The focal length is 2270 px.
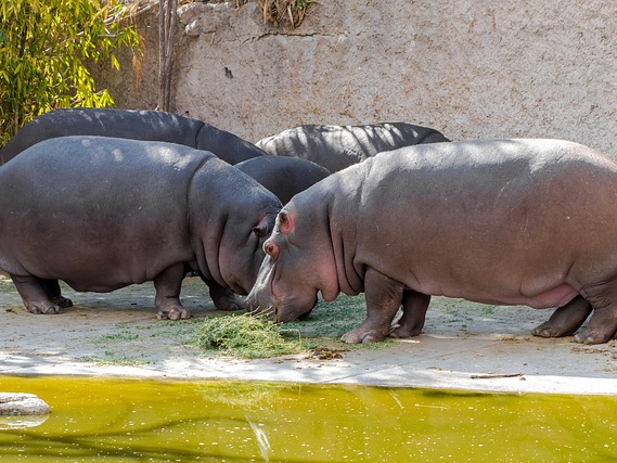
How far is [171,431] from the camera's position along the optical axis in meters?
8.25

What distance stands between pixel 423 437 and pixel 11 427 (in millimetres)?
1508

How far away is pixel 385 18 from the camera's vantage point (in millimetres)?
21261

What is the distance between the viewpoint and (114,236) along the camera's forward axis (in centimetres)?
1462

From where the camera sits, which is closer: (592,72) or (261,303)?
(261,303)

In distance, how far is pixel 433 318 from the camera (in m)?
14.7

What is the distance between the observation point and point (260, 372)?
10.9 m

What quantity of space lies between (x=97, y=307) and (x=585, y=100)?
5065mm

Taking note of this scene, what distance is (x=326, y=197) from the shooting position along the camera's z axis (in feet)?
43.5

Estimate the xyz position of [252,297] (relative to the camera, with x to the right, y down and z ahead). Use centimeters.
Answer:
(-34, 40, 1368)

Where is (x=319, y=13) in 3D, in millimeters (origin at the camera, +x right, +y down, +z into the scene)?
(106, -2125, 22140)

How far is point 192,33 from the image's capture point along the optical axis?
23727 mm

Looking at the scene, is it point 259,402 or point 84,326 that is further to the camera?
point 84,326

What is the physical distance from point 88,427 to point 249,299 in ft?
17.6

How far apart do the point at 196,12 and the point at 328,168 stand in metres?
4.54

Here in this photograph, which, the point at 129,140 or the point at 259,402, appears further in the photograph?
the point at 129,140

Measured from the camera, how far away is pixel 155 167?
48.5 feet

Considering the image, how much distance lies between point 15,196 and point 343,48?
24.3ft

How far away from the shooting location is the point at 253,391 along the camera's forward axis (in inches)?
389

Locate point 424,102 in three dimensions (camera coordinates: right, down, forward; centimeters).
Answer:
(107, -119, 2088)

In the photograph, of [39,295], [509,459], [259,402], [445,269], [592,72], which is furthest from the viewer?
[592,72]

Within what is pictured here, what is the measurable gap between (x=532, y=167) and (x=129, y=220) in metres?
3.24

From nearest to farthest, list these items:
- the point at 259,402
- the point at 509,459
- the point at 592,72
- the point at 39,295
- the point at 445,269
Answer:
the point at 509,459 < the point at 259,402 < the point at 445,269 < the point at 39,295 < the point at 592,72
